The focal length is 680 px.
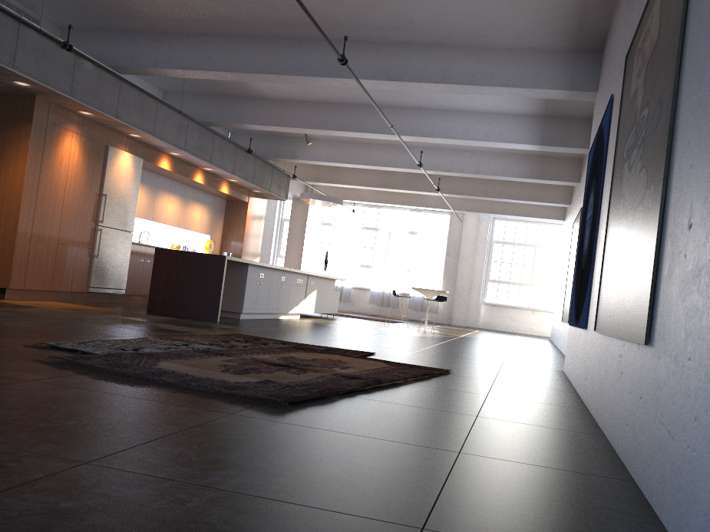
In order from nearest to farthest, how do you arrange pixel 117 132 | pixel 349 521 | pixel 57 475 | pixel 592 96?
pixel 349 521 → pixel 57 475 → pixel 592 96 → pixel 117 132

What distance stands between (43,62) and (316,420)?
7.06m

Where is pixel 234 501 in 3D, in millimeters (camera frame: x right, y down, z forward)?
(-351, 691, 1994)

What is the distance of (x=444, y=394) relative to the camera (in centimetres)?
489

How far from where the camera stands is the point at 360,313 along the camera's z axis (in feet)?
71.9

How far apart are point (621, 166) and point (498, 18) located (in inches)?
150

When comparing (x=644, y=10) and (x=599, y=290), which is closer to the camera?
(x=644, y=10)

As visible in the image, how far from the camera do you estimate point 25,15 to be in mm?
9764

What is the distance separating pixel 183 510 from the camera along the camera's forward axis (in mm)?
1870

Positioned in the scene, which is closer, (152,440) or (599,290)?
(152,440)

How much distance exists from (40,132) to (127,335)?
4269 mm

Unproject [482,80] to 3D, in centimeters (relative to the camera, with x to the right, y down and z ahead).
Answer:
(162, -236, 863)

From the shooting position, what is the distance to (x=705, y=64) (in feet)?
8.07

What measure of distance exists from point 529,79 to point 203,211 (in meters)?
8.59

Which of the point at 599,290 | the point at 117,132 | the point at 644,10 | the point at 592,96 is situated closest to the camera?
the point at 644,10

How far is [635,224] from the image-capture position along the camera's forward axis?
3.64 metres

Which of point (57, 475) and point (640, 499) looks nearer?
point (57, 475)

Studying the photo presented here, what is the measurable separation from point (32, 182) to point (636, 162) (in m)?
7.96

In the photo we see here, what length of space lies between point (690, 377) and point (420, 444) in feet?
4.28

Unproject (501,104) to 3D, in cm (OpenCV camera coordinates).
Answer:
(237, -261, 1094)

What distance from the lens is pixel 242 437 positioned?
2.82m

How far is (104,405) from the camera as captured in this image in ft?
10.3

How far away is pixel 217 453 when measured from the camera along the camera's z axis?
8.26 ft
